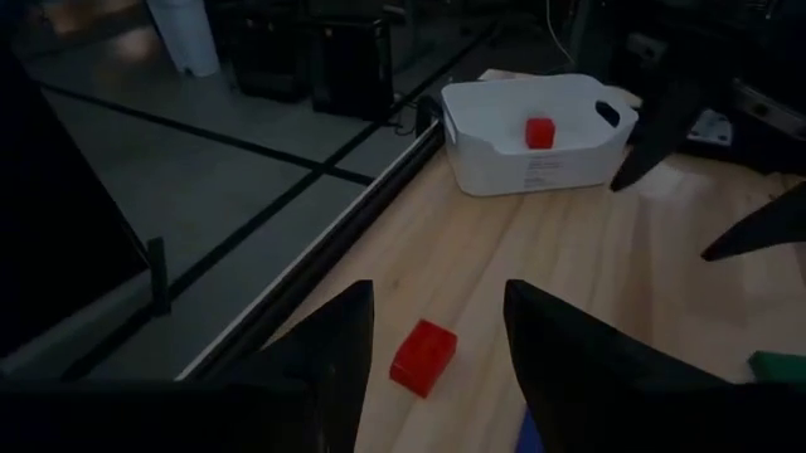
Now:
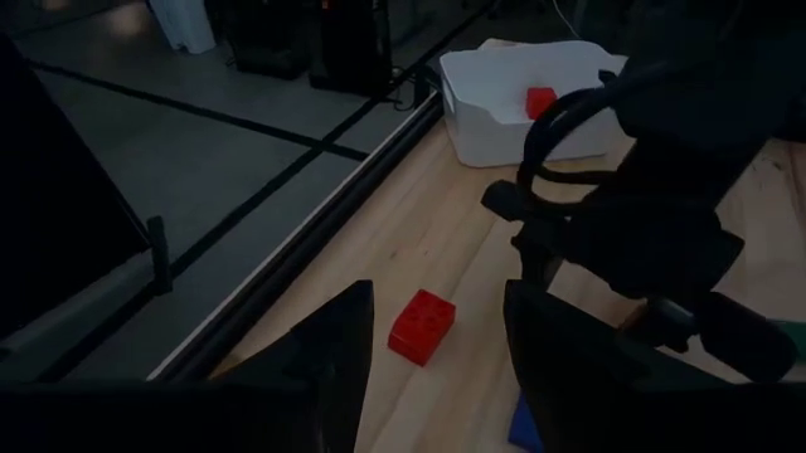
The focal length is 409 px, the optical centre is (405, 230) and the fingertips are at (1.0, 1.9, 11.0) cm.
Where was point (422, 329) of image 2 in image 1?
[424, 359]
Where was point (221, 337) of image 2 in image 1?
[230, 357]
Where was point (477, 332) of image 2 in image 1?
[479, 363]
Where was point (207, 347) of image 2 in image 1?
[218, 367]
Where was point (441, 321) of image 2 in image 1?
[443, 351]
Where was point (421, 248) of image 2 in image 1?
[423, 276]
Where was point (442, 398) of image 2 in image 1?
[444, 430]
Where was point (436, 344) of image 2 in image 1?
[438, 374]
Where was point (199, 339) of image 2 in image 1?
[211, 358]
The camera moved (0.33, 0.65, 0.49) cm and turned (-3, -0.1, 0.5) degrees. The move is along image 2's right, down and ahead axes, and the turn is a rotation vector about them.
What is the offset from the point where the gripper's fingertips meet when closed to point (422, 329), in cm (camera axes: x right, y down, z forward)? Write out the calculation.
Match in image 1: (424, 359)
Lens distortion: small
Corrected for the turn = (424, 359) rotated by (3, 0.1, -0.5) degrees = (425, 336)
Parallax in y = 336 - 329 = 7 px, too small to triangulate
Depth ≈ 29.6 cm
Right of the camera = (x - centre x) × depth / focal length = (422 - 405) × 29.6 / 409 = 1.2 cm
Down from the camera = (y - centre y) × depth / focal length = (329 - 230) × 29.6 / 409 = 7.2 cm
Offset = (right, down, depth) - fingertips = (1.2, 7.2, 29.6) - (1.0, 1.9, 11.0) = (0.2, 5.3, 18.6) cm
Between the fingers? no
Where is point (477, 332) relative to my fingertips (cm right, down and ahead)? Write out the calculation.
Match in image 1: (479, 363)
Lens distortion: small
Corrected for the turn = (479, 363) rotated by (3, 0.1, -0.5) degrees = (480, 339)
Parallax in y = 339 - 332 = 7 px, too small to triangulate
Depth ≈ 31.0 cm
Right of the camera = (x - centre x) × depth / focal length = (477 - 405) × 31.0 / 409 = 5.5 cm
Down from the camera = (y - centre y) × depth / focal length = (332 - 230) × 31.0 / 409 = 7.7 cm
Offset = (right, down, depth) - fingertips = (5.5, 7.7, 31.0) - (1.0, 1.9, 11.0) = (4.5, 5.8, 20.0) cm
Between the fingers? no
